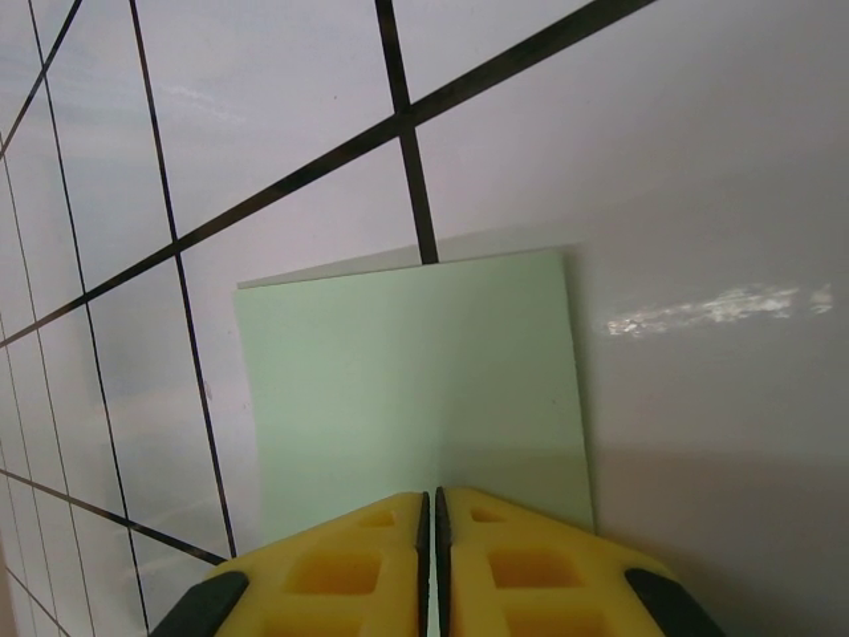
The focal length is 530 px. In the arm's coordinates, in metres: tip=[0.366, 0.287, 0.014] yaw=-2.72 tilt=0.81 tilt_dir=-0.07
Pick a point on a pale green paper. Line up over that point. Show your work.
Pale green paper: pixel (417, 378)
Where the gripper would land: (448, 510)
Gap right in the image ≈ -0.007 m
Gap up in the image ≈ 0.024 m
Image right, in the arm's axes = (cos(yaw), sin(yaw)) = (cos(-2.72), sin(-2.72)) = (-0.912, -0.409)
Image up, in the arm's axes = (-sin(yaw), cos(yaw)) = (0.409, -0.912)
Move = gap right × image right + gap up × image up = -0.007 × (-0.912, -0.409) + 0.024 × (0.409, -0.912) = (0.016, -0.019) m
New position = tip + move = (0.366, 0.287) + (0.016, -0.019) = (0.382, 0.268) m
Distance to move = √(0.016² + (-0.019)²) = 0.025 m
Lined up before the move (within 0.02 m)? 0.025 ≥ 0.02, so no
